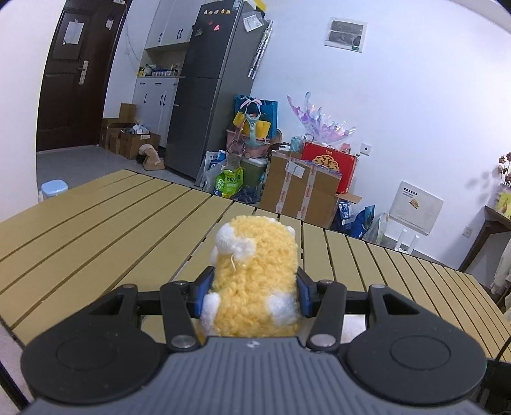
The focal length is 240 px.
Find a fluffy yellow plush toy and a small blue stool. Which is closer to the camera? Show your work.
Fluffy yellow plush toy: pixel (254, 278), depth ≈ 11.4 cm
Small blue stool: pixel (53, 188), depth ≈ 69.6 cm
Compare the depths: 11.4 < 69.6
Closer: fluffy yellow plush toy
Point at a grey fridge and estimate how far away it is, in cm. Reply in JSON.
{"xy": [211, 89], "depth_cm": 184.9}
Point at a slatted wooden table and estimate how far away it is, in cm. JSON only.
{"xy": [96, 223], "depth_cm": 35.5}
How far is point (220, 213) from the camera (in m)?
0.527
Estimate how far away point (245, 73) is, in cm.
203.0
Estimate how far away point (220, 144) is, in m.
2.164
